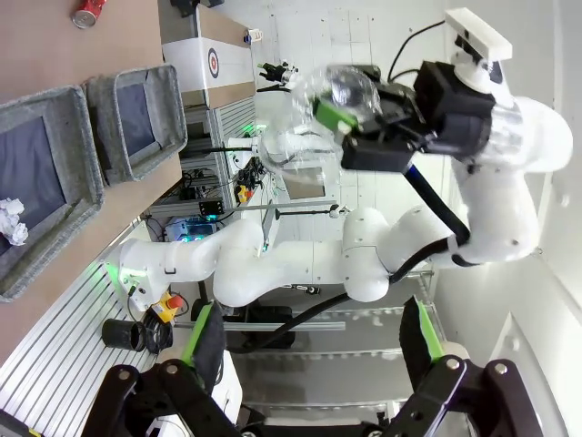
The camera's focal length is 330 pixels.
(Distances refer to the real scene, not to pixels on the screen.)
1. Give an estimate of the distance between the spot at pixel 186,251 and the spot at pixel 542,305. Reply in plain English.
~79.1in
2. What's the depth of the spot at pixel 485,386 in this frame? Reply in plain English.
Approximately 3.4in.
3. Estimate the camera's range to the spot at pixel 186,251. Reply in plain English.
The depth is 32.8in.
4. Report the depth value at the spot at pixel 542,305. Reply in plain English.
It's about 62.6in away.
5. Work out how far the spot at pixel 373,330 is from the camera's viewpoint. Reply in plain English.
It's 136.7in away.
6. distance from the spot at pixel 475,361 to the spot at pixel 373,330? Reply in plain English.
About 48.2in, straight-line.
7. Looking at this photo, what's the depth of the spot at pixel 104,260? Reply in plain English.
30.3in.
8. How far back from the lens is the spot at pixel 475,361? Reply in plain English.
I'd estimate 99.8in.
